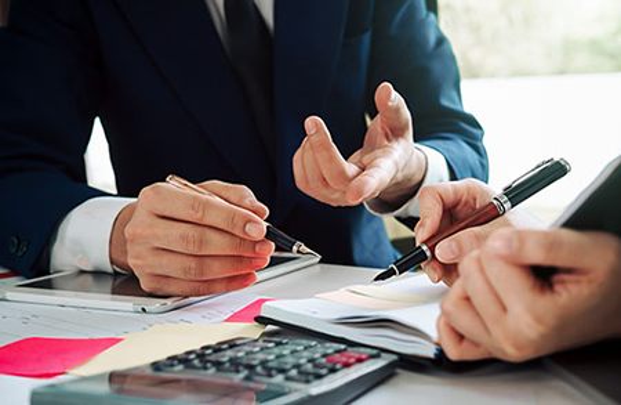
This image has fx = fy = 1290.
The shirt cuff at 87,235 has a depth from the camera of 935 mm.
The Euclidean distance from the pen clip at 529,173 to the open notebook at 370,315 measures 179 mm.
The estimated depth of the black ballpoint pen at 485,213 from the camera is 805 mm.
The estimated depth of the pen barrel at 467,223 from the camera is 803 mm.
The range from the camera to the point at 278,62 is 1076 mm.
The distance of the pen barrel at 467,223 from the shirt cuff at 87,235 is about 291 mm.
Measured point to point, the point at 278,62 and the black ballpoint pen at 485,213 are 327 mm apart.
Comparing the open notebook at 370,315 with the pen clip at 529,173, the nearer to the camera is the open notebook.
